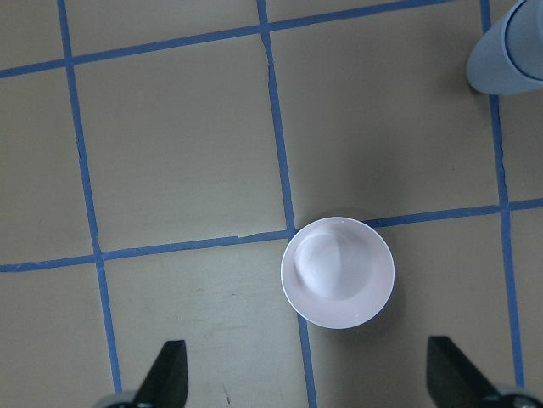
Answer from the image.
Compute the depth of the spot at pixel (376,136) in camera coordinates. Use cm.
Answer:
44.8 centimeters
Please give distance of the spot at pixel (488,314) from the spot at pixel (376,136). Use cm.
Answer:
24.1 centimeters
Length of the straight line joining the spot at pixel (219,63) and the spot at pixel (438,120), in cm?
Answer:
25.8 centimeters
Depth reading at the spot at pixel (521,189), in cm?
Answer:
43.7 centimeters
Depth reading at the spot at pixel (488,314), in cm?
Answer:
44.9 centimeters
Guess how far the spot at pixel (438,120) is from the lens. Use cm.
Answer:
44.1 centimeters
So how far away from us is the spot at pixel (219,63) in this picture, in cm?
Answer:
45.8 centimeters
